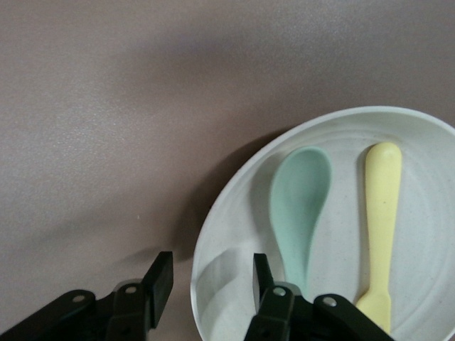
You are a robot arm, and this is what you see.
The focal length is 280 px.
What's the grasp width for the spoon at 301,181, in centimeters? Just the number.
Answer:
3.1
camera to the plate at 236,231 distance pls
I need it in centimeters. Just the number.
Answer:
17.4
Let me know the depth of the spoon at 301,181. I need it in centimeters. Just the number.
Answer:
16.2
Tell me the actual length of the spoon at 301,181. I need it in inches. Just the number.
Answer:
2.9
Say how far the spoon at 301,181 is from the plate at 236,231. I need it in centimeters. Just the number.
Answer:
5.1
